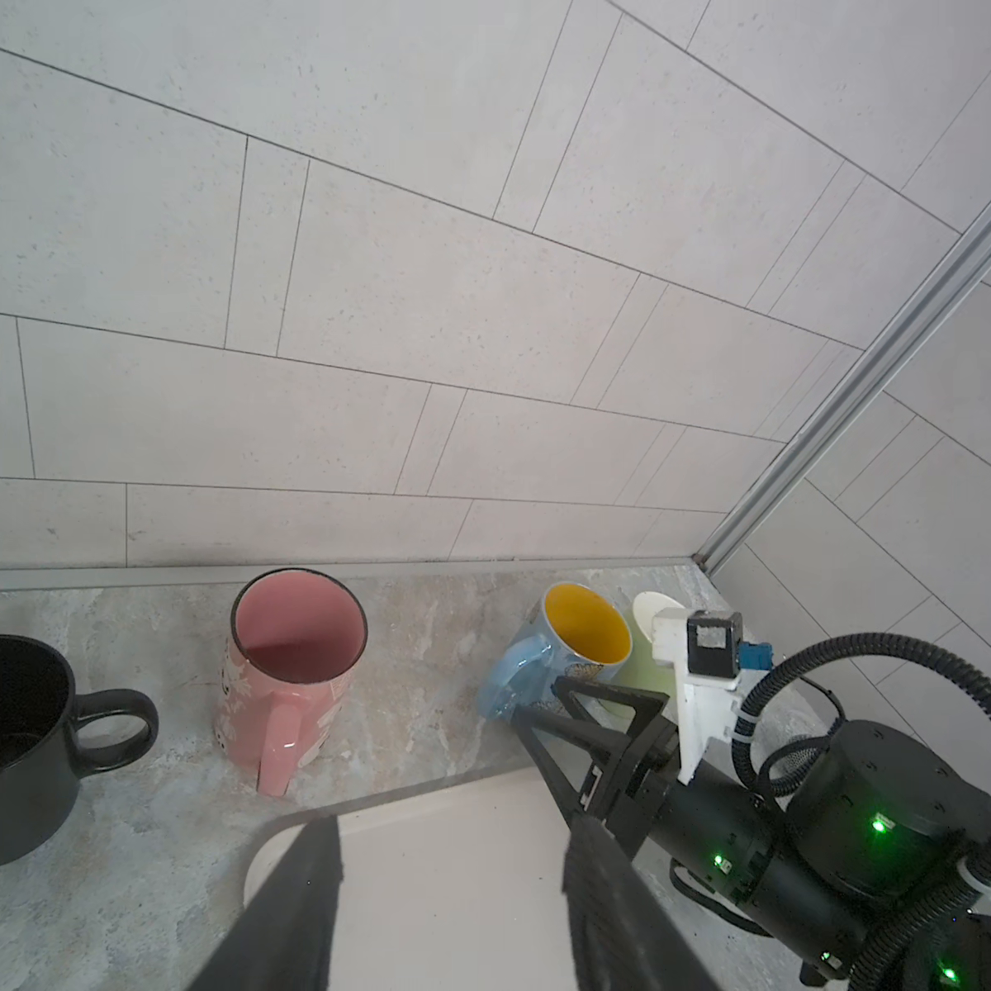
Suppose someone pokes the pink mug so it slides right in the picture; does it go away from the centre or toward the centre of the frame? Toward the centre
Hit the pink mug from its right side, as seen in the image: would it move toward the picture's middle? No
